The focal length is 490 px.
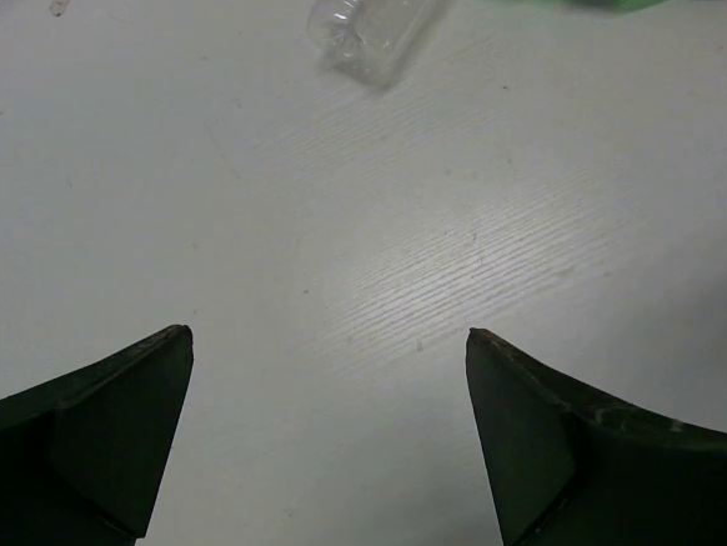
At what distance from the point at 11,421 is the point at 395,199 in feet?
0.967

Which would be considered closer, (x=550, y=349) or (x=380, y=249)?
(x=550, y=349)

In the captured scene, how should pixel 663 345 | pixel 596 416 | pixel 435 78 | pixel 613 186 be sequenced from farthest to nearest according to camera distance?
pixel 435 78 → pixel 613 186 → pixel 663 345 → pixel 596 416

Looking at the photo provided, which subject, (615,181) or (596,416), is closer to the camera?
(596,416)

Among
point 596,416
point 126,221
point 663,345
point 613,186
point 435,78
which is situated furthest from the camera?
point 126,221

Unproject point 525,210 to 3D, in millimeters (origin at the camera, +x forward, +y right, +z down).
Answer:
(324, 105, -41)

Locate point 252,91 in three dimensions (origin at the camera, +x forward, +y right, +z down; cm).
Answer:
(39.3, -8.9, -14.6)

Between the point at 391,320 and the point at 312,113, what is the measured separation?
0.559 ft

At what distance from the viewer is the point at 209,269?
1.223ft

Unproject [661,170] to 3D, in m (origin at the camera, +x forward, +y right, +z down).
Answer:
(0.309, 0.184, -0.063)

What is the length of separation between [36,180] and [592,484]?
1.649 ft

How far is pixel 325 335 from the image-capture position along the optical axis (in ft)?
1.119

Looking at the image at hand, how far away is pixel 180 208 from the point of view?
39.0 centimetres

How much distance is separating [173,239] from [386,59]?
21.6 cm

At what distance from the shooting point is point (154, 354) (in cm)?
11.9

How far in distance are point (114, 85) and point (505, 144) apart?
34.2 cm

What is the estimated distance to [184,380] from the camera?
0.140 m

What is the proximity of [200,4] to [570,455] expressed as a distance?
46.7cm

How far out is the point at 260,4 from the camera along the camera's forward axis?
1.336 ft

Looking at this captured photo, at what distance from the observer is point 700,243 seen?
0.973 ft

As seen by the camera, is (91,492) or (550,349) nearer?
(91,492)

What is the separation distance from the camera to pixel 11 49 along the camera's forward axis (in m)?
0.471

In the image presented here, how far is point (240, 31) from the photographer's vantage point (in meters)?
0.407
